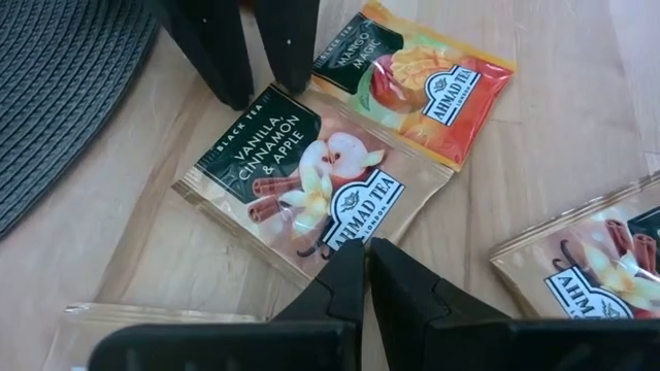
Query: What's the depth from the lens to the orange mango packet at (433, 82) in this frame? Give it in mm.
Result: 126
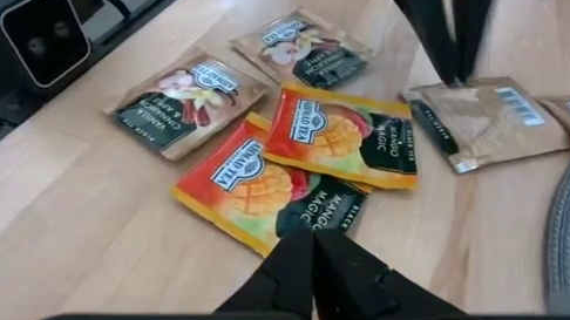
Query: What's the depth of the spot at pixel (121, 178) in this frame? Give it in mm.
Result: 180
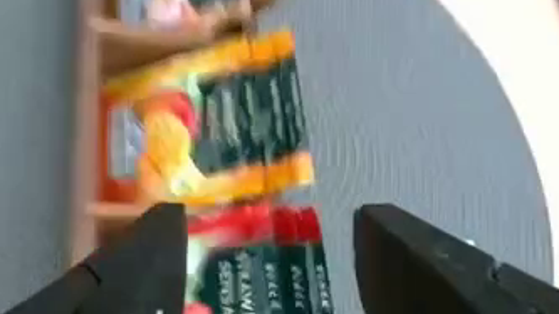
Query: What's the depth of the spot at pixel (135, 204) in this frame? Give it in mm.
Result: 204
